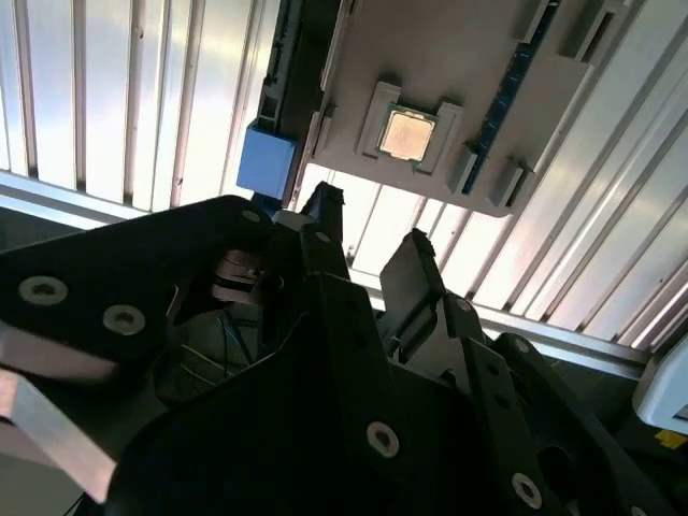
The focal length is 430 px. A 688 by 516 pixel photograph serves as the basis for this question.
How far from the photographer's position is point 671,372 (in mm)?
384

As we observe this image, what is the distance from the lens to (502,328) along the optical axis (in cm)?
41.8

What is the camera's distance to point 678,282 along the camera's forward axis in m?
0.383

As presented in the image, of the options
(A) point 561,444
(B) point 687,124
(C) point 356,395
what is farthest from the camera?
(B) point 687,124

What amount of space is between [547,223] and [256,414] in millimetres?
350

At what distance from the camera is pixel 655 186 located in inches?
13.32

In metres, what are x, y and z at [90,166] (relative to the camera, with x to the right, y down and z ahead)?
(-0.209, -0.074, 0.350)

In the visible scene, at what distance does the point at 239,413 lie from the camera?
0.222ft

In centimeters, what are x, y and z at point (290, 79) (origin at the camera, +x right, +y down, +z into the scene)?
(-2.0, -6.8, 16.4)

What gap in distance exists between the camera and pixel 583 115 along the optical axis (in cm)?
31.3

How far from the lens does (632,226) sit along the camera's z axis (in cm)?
35.6

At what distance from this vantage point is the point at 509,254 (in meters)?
0.376

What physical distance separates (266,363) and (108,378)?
2.6 cm

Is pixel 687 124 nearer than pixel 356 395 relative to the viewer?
No

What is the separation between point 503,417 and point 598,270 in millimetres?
357

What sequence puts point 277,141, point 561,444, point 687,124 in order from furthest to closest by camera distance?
point 687,124 → point 277,141 → point 561,444

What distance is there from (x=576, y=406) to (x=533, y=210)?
28.0 centimetres

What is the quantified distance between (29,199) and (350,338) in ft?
1.310

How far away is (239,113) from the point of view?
1.062ft

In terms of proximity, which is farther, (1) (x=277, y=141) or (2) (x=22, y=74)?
(2) (x=22, y=74)

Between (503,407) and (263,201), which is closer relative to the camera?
(503,407)

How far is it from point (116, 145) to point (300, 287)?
310 mm

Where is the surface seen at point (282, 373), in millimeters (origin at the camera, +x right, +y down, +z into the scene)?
(-11, 22, 78)
